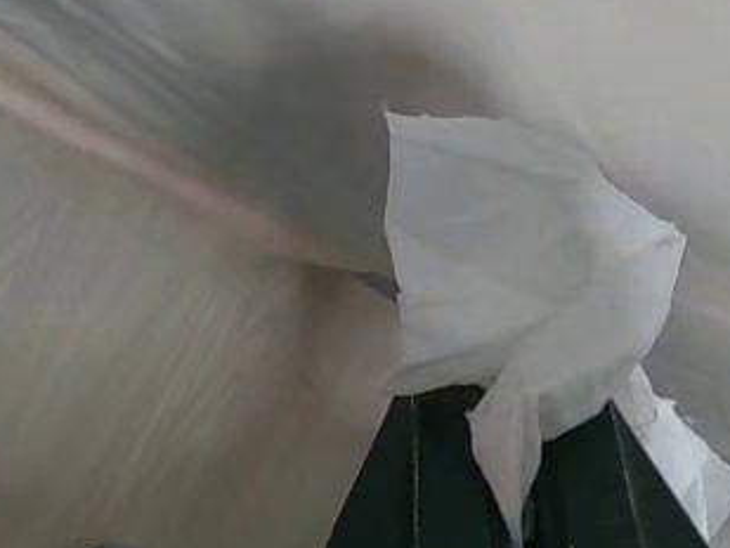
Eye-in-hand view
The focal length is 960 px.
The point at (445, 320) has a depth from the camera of 3.6 inches.
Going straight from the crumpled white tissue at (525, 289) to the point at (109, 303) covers 24.8 inches.
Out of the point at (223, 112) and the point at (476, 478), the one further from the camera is the point at (223, 112).
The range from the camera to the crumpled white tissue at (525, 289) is 3.5 inches.
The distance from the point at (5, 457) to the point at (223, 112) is 20.1 inches.
